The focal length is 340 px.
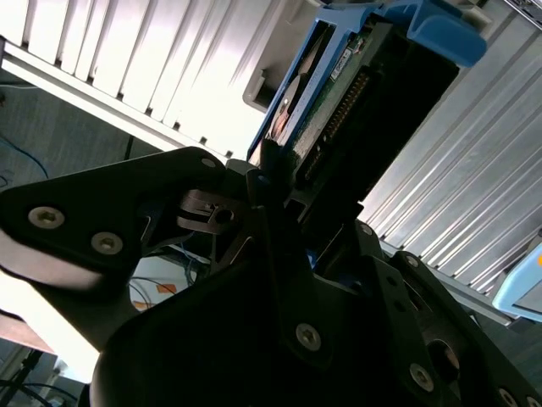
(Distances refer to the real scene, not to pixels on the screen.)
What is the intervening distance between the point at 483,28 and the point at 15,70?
0.546 metres

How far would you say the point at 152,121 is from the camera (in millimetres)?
447

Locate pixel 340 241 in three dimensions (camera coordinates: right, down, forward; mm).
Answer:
(26, 15, 125)

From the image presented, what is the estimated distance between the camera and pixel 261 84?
0.378 m

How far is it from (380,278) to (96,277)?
7.2 cm

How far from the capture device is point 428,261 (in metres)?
0.559

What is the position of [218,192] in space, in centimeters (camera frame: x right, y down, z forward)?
(-1.8, -0.3, 11.4)

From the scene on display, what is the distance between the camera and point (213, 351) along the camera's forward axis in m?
0.062

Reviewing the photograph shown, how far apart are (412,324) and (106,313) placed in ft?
0.236

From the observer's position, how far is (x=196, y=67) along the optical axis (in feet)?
1.347

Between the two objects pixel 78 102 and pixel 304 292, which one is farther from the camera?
pixel 78 102

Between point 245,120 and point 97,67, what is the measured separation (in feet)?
0.635

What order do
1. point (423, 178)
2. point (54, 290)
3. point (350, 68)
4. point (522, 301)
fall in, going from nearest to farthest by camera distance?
point (54, 290) < point (350, 68) < point (423, 178) < point (522, 301)

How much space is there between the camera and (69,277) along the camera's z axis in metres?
0.069

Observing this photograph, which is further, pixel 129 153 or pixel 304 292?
pixel 129 153

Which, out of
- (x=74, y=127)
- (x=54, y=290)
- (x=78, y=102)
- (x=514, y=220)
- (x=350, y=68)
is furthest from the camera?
(x=74, y=127)

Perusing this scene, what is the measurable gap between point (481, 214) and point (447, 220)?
0.050 metres

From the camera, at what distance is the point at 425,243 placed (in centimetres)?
54.0

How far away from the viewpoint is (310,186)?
120 mm

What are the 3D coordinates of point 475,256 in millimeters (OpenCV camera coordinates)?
(340, 91, 551)

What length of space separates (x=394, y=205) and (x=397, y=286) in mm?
437

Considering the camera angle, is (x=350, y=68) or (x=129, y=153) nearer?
(x=350, y=68)

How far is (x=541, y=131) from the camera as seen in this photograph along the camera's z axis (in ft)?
1.451
